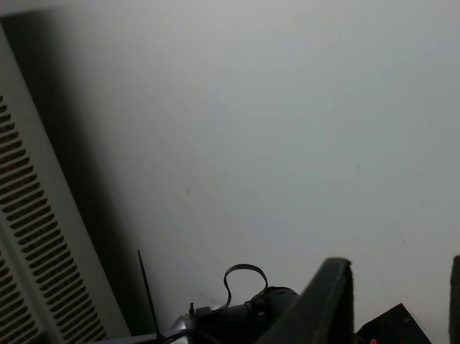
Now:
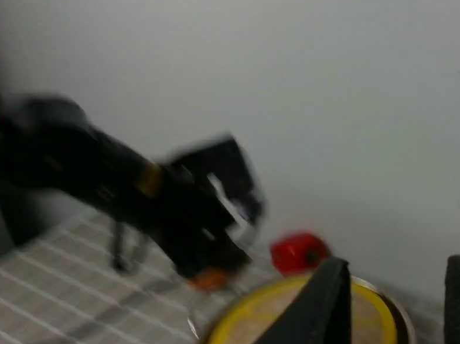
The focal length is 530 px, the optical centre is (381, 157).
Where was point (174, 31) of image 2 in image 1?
[287, 165]
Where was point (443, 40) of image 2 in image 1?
out of view
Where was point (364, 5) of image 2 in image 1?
[451, 129]
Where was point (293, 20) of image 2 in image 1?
[389, 147]
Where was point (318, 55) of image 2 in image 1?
[413, 175]
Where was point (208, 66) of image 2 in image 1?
[317, 192]
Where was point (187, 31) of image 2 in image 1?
[298, 165]
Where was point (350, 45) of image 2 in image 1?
[441, 164]
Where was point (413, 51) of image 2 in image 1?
out of view
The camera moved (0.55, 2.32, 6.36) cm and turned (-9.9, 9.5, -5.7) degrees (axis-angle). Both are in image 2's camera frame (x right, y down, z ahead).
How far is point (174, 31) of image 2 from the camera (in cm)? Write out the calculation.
Same point in image 1: (287, 165)
Lens distortion: small
Corrected for the turn = (287, 165) rotated by (9.9, -9.5, 5.7) degrees = (195, 56)
Disparity in y = 56 - 31 = 25 px
Pixels from centre = 56 - 157 = -101 px
Depth = (focal length * move down - pixels from centre * move ahead) / disparity = (530 * 2.32 - (-101) * 6.36) / 25 = (1229.6 - (-642.36)) / 25 = 1871.96 / 25 = 74.9 cm
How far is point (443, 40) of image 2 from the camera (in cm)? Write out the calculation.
Same point in image 1: out of view, so can't triangulate
Depth by eye: about 57.9 cm
